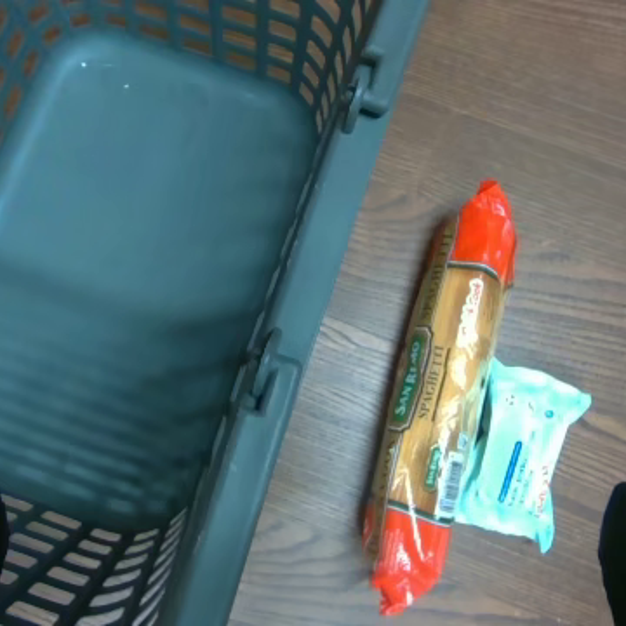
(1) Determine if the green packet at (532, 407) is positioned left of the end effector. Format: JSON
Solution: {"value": false}
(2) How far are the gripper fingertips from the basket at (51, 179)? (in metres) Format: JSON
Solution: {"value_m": 0.419}
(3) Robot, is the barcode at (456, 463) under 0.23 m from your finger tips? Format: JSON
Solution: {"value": false}
